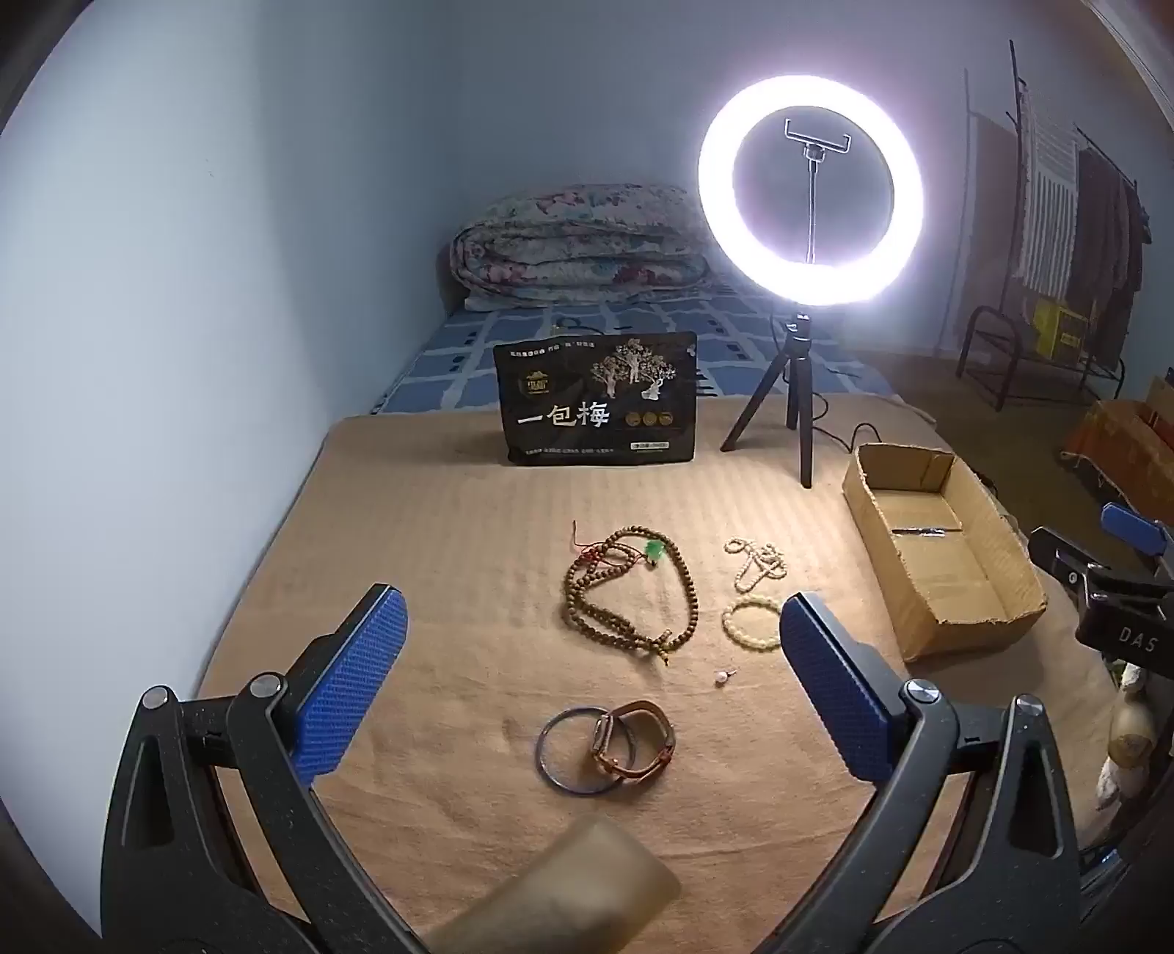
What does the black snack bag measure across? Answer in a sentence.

Width-wise, the black snack bag comes in at 6.2 in.

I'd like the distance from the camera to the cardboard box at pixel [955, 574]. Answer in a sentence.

Seen from the camera, the cardboard box at pixel [955, 574] lies at a depth of 14.1 in.

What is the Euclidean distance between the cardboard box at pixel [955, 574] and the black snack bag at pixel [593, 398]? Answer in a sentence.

Between the cardboard box at pixel [955, 574] and the black snack bag at pixel [593, 398], the distance is 18.7 in.

